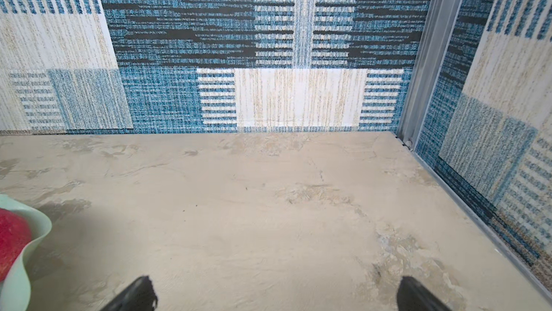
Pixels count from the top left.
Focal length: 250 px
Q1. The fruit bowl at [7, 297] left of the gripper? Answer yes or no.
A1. Yes.

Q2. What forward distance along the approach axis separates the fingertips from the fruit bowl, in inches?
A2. Approx. 2.0 inches.

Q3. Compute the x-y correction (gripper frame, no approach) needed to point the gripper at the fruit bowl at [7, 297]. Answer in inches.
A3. Left: 7.2 inches / down: 2.8 inches.

